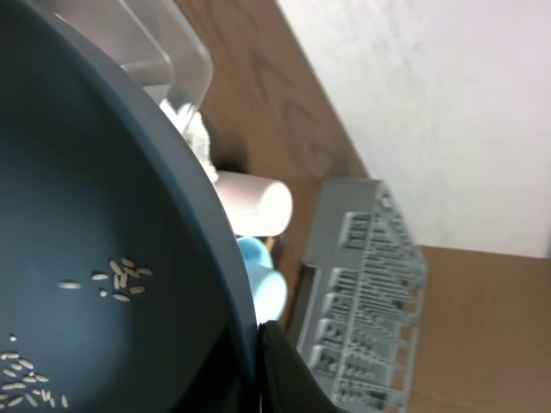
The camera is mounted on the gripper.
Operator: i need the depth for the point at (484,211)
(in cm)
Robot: 88.9 cm
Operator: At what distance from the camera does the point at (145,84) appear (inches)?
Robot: 11.2 in
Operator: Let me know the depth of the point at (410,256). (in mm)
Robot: 881 mm
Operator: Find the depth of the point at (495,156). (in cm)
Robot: 69.5 cm
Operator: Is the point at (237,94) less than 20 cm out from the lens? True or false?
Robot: False
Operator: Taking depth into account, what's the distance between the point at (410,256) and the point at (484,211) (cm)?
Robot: 20.0 cm
